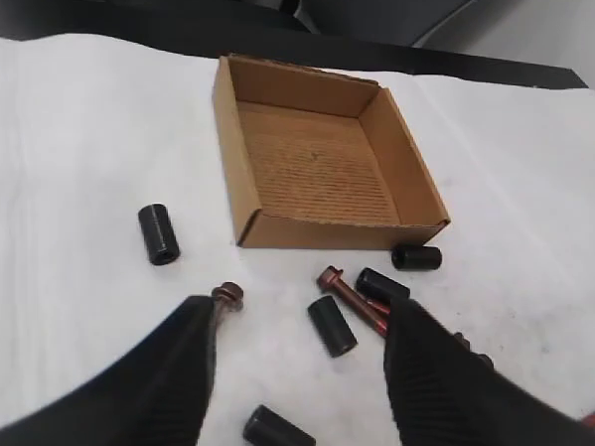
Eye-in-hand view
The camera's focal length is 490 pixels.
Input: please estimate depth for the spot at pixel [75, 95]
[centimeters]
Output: It's about 34.3 cm away.
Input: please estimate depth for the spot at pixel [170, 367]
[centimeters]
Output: It's about 8.5 cm away.
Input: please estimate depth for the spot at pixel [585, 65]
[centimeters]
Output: It's about 77.1 cm away.
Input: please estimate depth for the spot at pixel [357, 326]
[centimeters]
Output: It's about 32.1 cm away.
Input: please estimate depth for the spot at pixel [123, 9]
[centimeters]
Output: It's about 42.9 cm away.
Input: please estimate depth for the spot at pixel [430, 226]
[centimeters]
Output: It's about 35.4 cm away.
